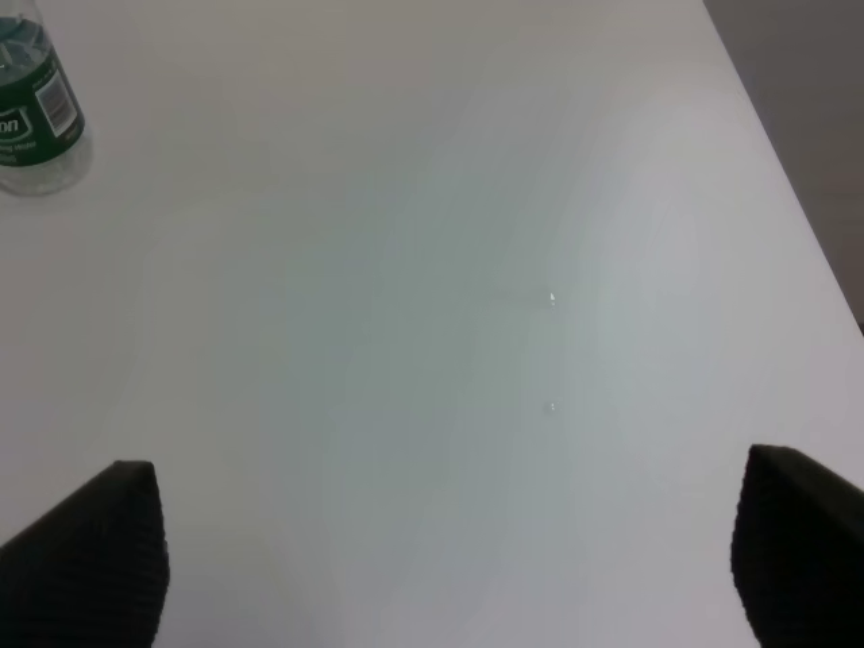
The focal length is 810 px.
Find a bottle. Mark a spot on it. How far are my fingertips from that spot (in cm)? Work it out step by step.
Where the fingertips would meet: at (460, 537), depth ≈ 12.0 cm
Bottle: at (46, 145), depth ≈ 43.8 cm
Ahead = object depth − fingertip depth = 43.8 − 12.0 = 31.8 cm
Right of the fingertips ≈ -20.8 cm
Down from the fingertips ≈ -12.9 cm
Straight-line distance = √(ahead² + right² + down²) = √(31.8² + (-20.8)² + (-12.9)²) = 40.1 cm
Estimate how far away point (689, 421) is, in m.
0.40
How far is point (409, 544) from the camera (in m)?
0.35
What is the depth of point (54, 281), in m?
0.43
